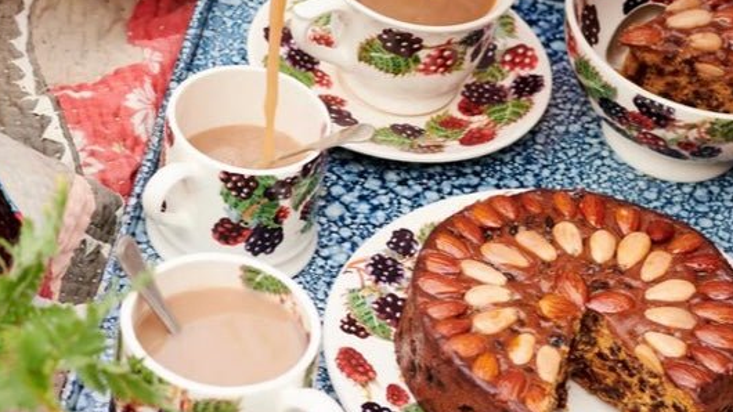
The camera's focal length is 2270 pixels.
Judging by eye, the bowl with dried fruit and almonds at (x=693, y=54) is 1.29 m from the camera.
Lengthwise, the saucer at (x=444, y=127) comes in at around 0.17 m.
